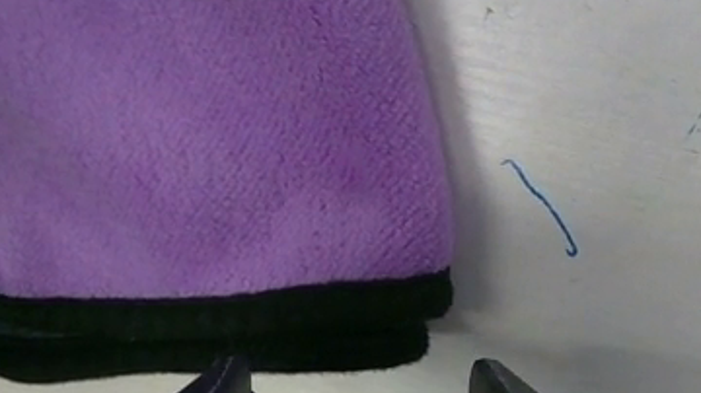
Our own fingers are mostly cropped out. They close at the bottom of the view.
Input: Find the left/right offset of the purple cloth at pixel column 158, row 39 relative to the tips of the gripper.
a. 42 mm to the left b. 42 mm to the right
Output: a
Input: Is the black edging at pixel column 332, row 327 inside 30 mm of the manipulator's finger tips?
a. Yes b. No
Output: a
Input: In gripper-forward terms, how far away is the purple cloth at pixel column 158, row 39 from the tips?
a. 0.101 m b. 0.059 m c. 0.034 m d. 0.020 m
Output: b
